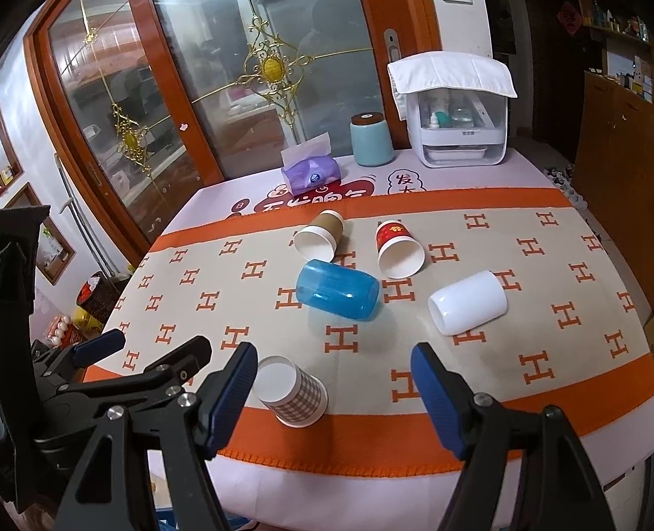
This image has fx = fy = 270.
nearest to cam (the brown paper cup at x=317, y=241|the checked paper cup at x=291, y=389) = the checked paper cup
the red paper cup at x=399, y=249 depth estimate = 0.38m
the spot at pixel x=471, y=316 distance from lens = 0.29m
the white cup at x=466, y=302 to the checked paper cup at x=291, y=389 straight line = 0.22m
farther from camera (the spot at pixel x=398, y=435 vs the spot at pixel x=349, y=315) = the spot at pixel x=349, y=315
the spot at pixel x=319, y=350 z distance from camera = 0.35m
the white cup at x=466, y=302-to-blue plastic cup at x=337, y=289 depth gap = 0.07m
